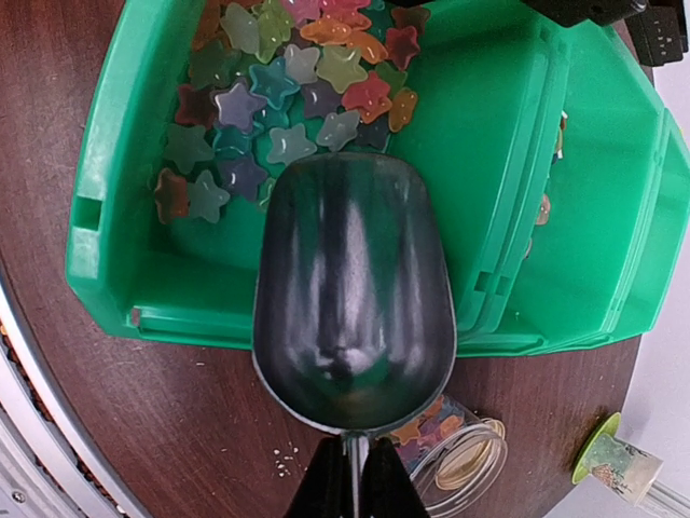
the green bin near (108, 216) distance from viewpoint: 2.6 inches
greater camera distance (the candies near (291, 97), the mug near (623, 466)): the mug
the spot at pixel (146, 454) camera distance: 6.9 inches
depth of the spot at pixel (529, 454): 15.0 inches
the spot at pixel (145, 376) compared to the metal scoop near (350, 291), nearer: the metal scoop near (350, 291)
